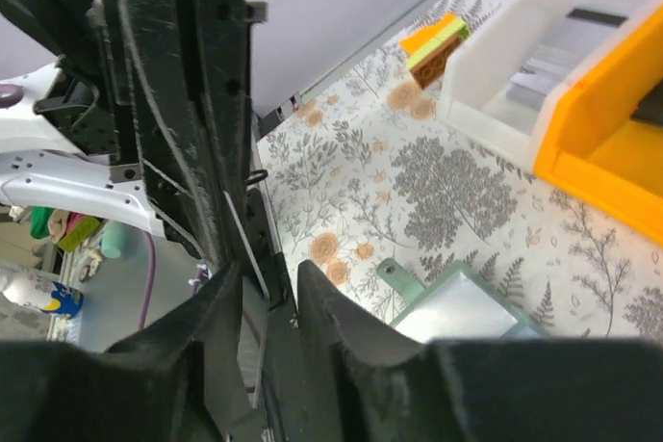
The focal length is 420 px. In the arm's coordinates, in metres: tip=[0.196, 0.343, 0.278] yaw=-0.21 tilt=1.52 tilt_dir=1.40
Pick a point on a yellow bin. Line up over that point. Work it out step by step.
Yellow bin: pixel (625, 184)
Going straight down, the gripper lands at: (491, 401)
Error right in the picture ≈ 0.137 m
Error up in the picture ≈ 0.114 m
Picture right, in the arm's axes = (cos(yaw), sin(yaw)) = (cos(-0.21), sin(-0.21)) = (0.978, -0.208)
Picture up, in the arm's axes = (-sin(yaw), cos(yaw)) = (0.208, 0.978)
Move = error right × picture right + error up × picture up = 0.137 × (0.978, -0.208) + 0.114 × (0.208, 0.978) = (0.158, 0.083) m
Goal = tip + move = (0.196, 0.343) + (0.158, 0.083) = (0.354, 0.426) m
Distance to move = √(0.158² + 0.083²) = 0.178 m
Lined up to begin with (within 0.02 m)? 0.178 ≥ 0.02, so no
